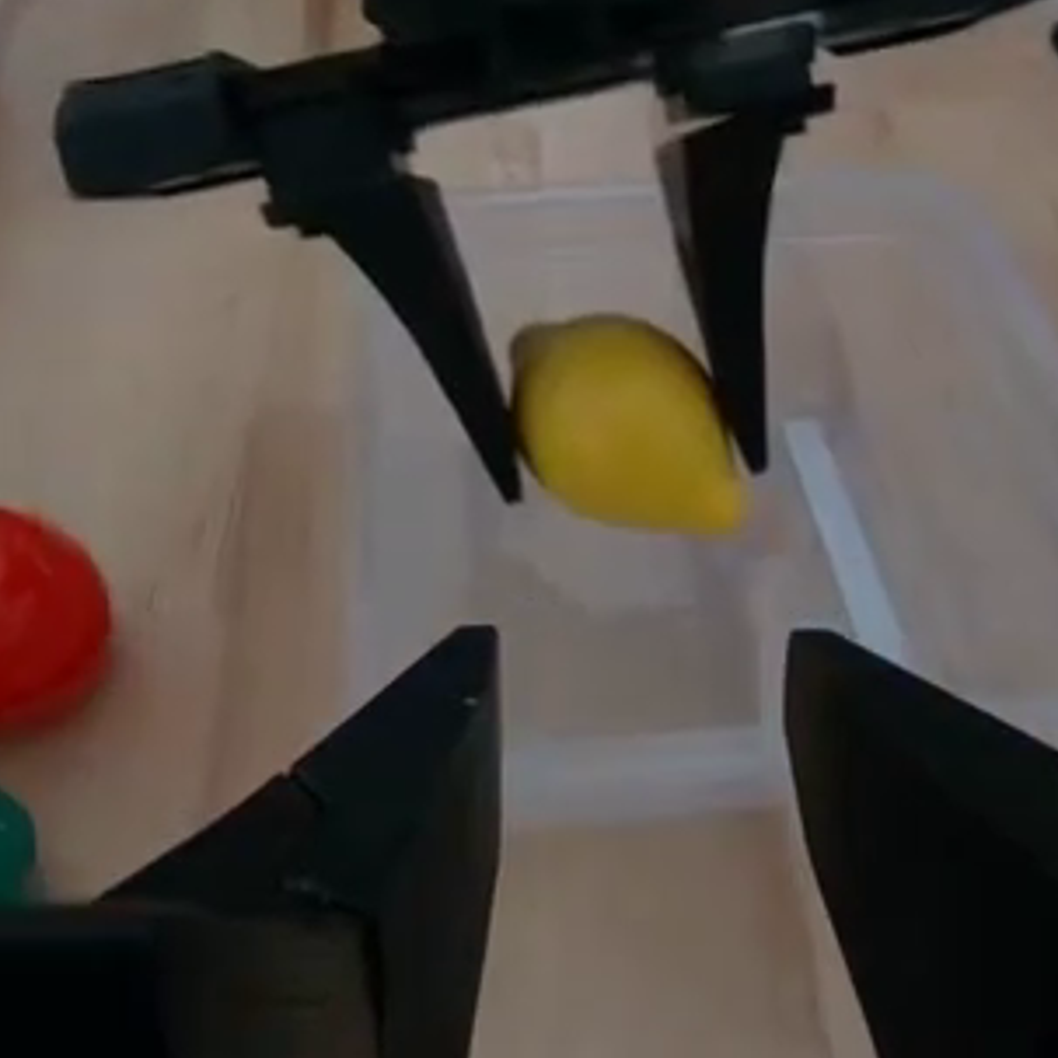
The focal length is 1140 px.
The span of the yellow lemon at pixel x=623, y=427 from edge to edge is 4.4 cm.
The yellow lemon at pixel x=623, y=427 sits 23.4 cm from the camera.
